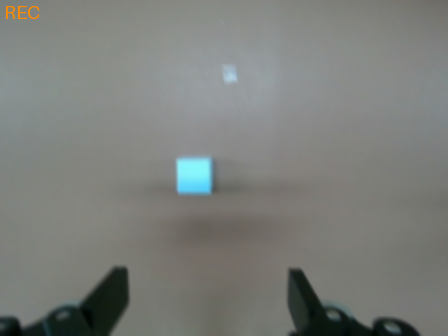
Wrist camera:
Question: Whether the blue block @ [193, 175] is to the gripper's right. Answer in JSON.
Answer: {"estimate": false}

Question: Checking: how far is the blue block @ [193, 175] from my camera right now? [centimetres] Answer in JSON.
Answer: {"estimate_cm": 48.2}

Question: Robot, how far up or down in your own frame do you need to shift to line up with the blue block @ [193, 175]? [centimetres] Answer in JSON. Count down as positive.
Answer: {"down_cm": -2.7}

